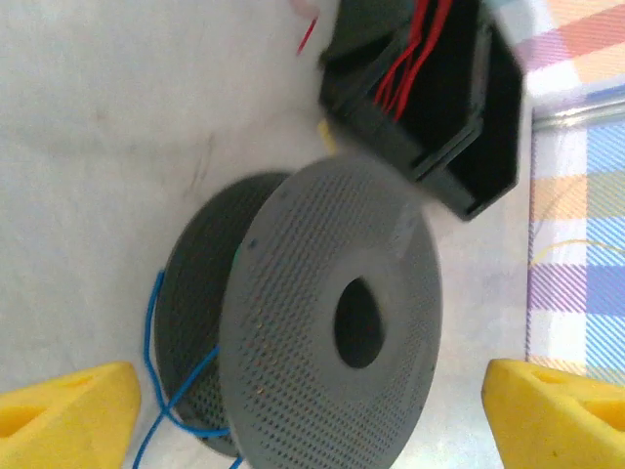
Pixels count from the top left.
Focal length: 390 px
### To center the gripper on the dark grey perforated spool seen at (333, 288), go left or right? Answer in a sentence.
The dark grey perforated spool seen at (333, 288) lies to the gripper's right.

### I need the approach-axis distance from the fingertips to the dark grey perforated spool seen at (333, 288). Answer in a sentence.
The forward offset of the dark grey perforated spool seen at (333, 288) from the gripper's fingertips along the gripper's axis is 10.7cm.

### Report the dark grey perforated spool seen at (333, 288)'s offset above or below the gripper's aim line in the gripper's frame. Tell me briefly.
Shift 4.5cm down.

